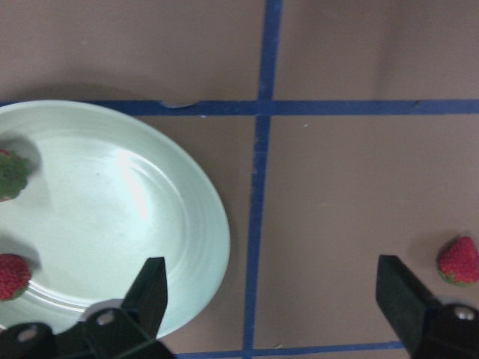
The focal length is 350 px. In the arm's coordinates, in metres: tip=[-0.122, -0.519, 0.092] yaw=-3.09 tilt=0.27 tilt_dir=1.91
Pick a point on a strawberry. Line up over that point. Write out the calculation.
Strawberry: at (16, 274)
Spot straight below the gripper: (254, 175)
Gap right in the picture ≈ -0.164 m
Gap up in the picture ≈ -0.056 m
Picture right, in the arm's axes = (cos(yaw), sin(yaw)) = (cos(-3.09), sin(-3.09)) = (-0.999, -0.052)
Picture up, in the arm's axes = (-sin(yaw), cos(yaw)) = (0.052, -0.999)
Move = gap right × picture right + gap up × picture up = -0.164 × (-0.999, -0.052) + (-0.056) × (0.052, -0.999) = (0.161, 0.064) m
Target = tip + move = (-0.122, -0.519) + (0.161, 0.064) = (0.039, -0.455) m
Distance to move = √(0.161² + 0.064²) = 0.173 m
Lined up before the move (within 0.02 m)? 0.173 ≥ 0.02, so no
